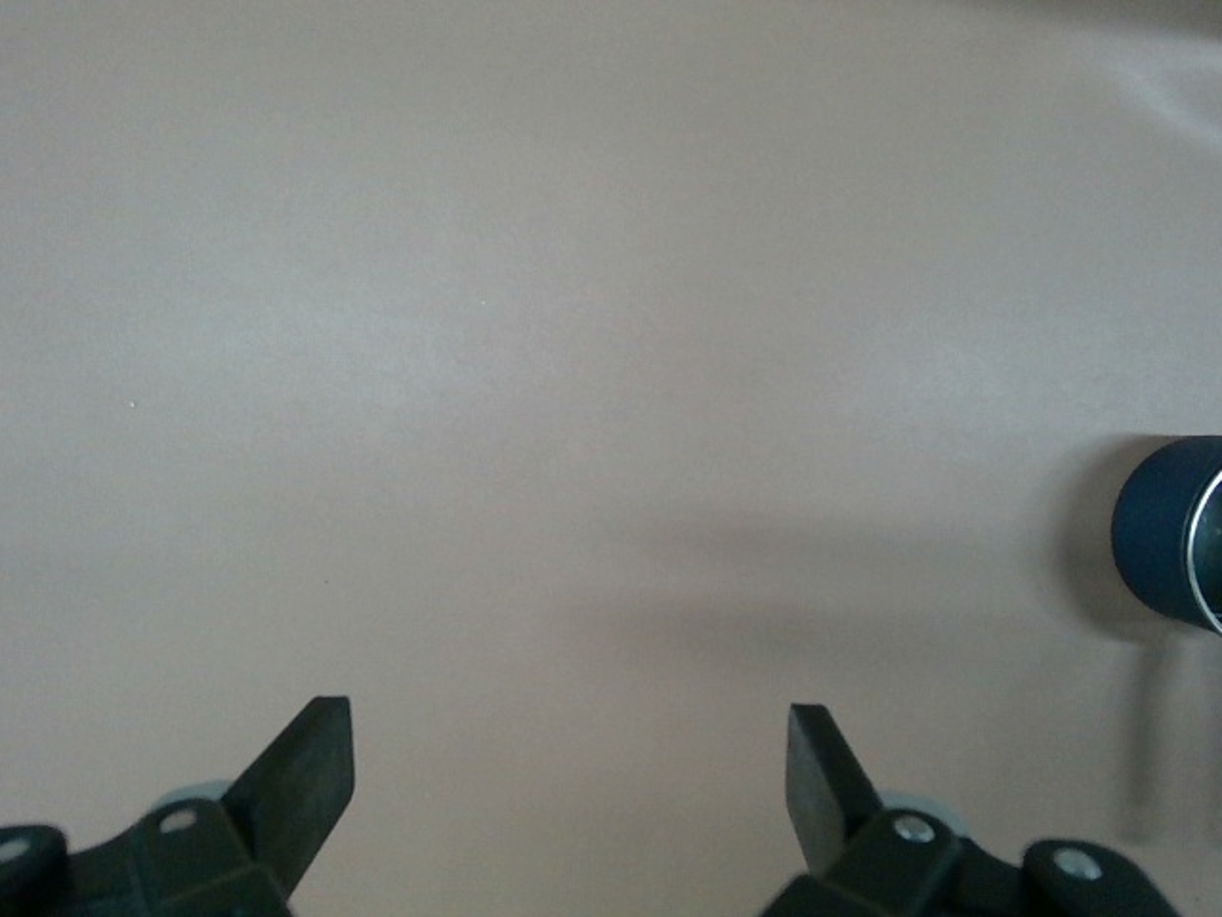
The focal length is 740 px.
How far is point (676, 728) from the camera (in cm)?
60.9
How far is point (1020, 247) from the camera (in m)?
0.61
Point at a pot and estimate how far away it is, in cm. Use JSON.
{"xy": [1169, 558], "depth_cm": 55.2}
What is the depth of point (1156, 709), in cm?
63.0
